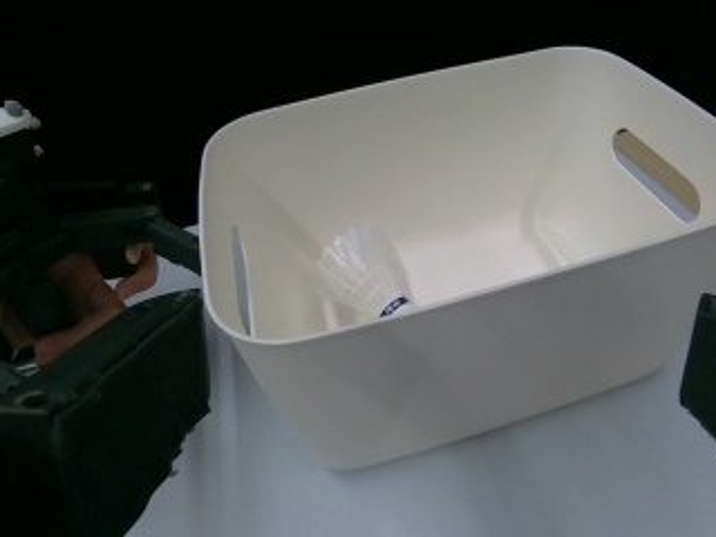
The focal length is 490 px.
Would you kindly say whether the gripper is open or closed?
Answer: The gripper appears to be open, with its jaws wide apart.
Give an estimate of the distance between the spot at (198, 450) and the shuttlecock at (363, 269). Use mm. Leave out the unit.
Answer: 158
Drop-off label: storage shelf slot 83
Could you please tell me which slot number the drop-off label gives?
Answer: Slot 83
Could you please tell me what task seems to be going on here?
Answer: Moving an item into or out of a bin
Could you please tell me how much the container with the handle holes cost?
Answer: I'm sorry, but I can't tell its price from a photo.
